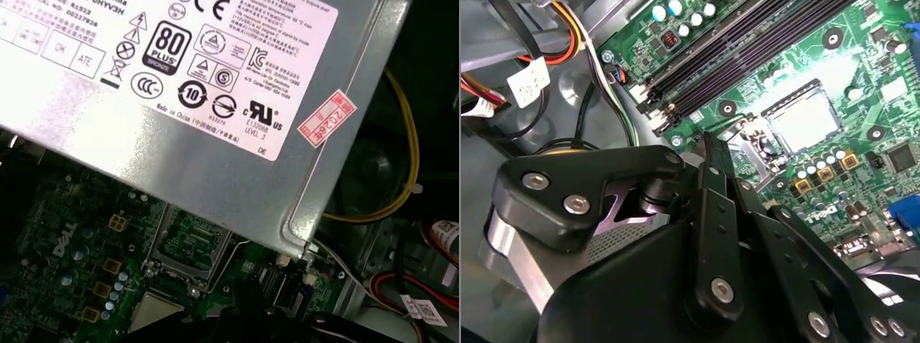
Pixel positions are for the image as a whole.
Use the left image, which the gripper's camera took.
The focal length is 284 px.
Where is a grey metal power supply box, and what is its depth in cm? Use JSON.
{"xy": [215, 156], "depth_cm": 6.8}
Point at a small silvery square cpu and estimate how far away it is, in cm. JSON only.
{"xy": [153, 313], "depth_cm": 19.9}
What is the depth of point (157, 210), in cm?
20.7
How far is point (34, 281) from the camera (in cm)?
20.0
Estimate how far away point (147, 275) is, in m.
0.203
